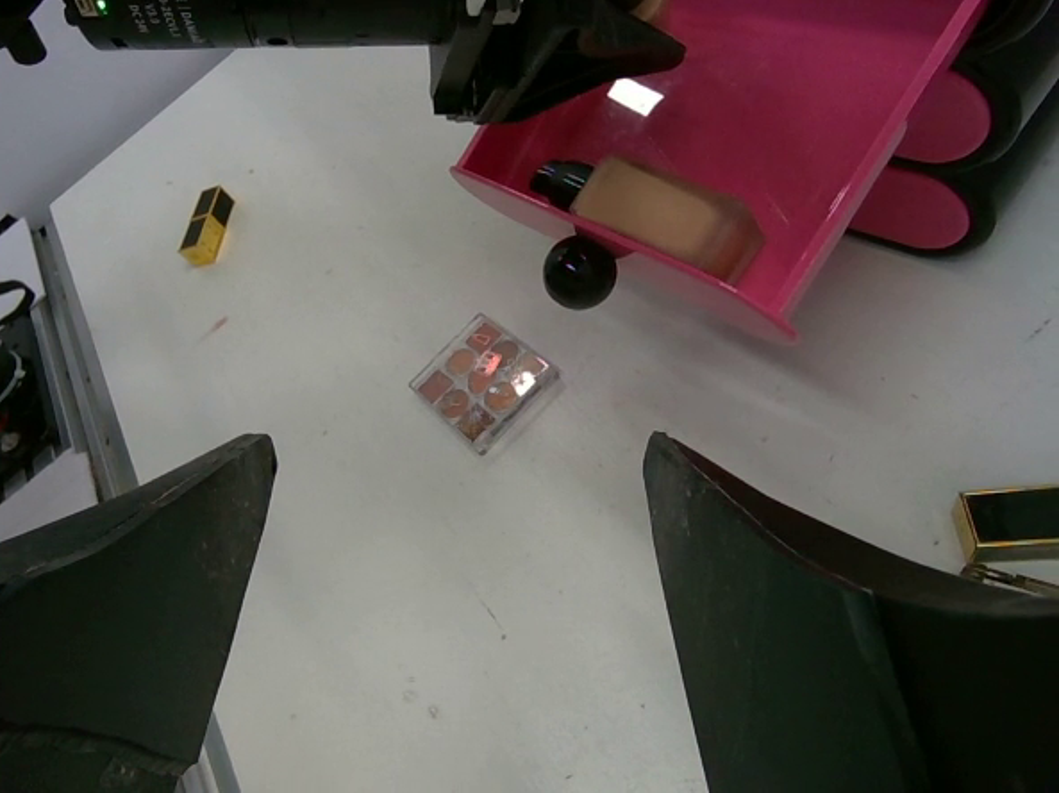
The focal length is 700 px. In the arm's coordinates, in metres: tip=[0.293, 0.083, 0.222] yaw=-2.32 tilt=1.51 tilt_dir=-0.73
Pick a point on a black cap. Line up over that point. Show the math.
Black cap: pixel (561, 183)
Going straight down, the gripper lands at: (646, 666)
Error right in the image ≈ 0.010 m (measured in the arm's xy plane; from this camera angle, the point appears left of the landing spot)
Error up in the image ≈ 0.169 m
Image right, in the arm's axes = (cos(yaw), sin(yaw)) = (cos(-2.32), sin(-2.32)) = (-0.681, -0.732)
Image up, in the arm's axes = (-sin(yaw), cos(yaw)) = (0.732, -0.681)
Move = error right × image right + error up × image up = 0.010 × (-0.681, -0.732) + 0.169 × (0.732, -0.681) = (0.117, -0.122) m
Target = tip + move = (0.293, 0.083) + (0.117, -0.122) = (0.410, -0.039) m
Length of the move = √(0.117² + (-0.122)²) = 0.169 m
Already lined up (within 0.02 m)? 0.169 ≥ 0.02, so no
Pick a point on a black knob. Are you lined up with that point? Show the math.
Black knob: pixel (579, 272)
Going straight down, the gripper lands at: (646, 666)
Error right in the image ≈ 0.012 m (measured in the arm's xy plane; from this camera angle, the point appears left of the landing spot)
Error up in the image ≈ 0.125 m
Image right, in the arm's axes = (cos(yaw), sin(yaw)) = (cos(-2.32), sin(-2.32)) = (-0.681, -0.732)
Image up, in the arm's axes = (-sin(yaw), cos(yaw)) = (0.732, -0.681)
Move = error right × image right + error up × image up = 0.012 × (-0.681, -0.732) + 0.125 × (0.732, -0.681) = (0.083, -0.094) m
Target = tip + move = (0.293, 0.083) + (0.083, -0.094) = (0.376, -0.011) m
Length of the move = √(0.083² + (-0.094)²) = 0.125 m
Lined up (within 0.02 m)? 0.125 ≥ 0.02, so no
